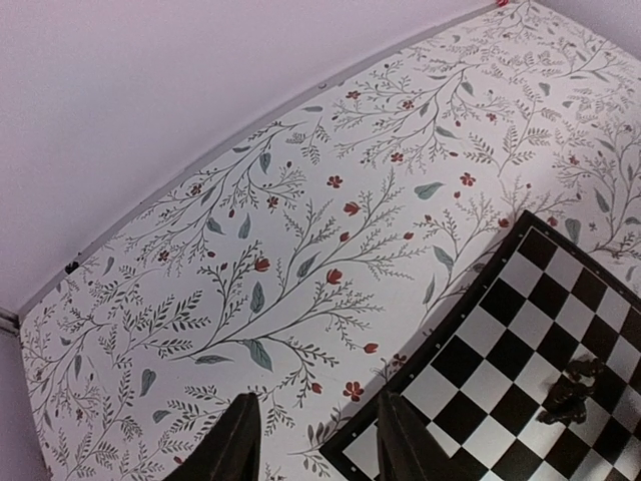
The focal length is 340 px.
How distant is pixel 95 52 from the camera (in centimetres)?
26.6

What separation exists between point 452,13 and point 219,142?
45.8cm

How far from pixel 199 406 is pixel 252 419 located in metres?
0.238

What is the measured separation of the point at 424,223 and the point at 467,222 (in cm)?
4.3

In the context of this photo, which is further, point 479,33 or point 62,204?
point 479,33

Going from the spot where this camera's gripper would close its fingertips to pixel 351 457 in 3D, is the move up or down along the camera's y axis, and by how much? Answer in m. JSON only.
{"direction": "down", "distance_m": 0.116}

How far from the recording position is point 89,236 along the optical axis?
0.410 m

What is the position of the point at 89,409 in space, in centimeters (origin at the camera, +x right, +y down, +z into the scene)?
(-26.0, 19.8, 29.6)

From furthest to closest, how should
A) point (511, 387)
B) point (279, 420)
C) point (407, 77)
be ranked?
point (407, 77)
point (279, 420)
point (511, 387)

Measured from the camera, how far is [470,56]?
0.425 m

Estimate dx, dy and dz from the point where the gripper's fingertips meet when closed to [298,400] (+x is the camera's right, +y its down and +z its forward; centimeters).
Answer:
(-1.6, 8.7, 17.3)

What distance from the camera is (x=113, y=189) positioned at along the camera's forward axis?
39.1cm

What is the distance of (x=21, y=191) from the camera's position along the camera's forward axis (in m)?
0.305

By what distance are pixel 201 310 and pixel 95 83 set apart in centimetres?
27.0

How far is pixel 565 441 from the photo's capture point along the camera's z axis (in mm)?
184

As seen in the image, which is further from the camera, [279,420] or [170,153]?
[170,153]

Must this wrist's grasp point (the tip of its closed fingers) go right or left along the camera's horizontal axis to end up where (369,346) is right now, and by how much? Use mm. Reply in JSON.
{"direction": "right", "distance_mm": 43}

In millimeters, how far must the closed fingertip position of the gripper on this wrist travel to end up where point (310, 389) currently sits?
192

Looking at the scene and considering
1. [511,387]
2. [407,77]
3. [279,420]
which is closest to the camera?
[511,387]

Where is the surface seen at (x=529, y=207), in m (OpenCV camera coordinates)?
(0.214, -0.028, 0.300)

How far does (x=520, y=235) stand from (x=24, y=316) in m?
0.659

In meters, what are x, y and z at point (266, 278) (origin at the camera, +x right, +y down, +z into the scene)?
(-0.049, 0.041, 0.328)

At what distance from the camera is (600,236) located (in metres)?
0.266

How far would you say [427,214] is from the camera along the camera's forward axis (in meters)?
0.322

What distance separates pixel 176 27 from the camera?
30.0 cm
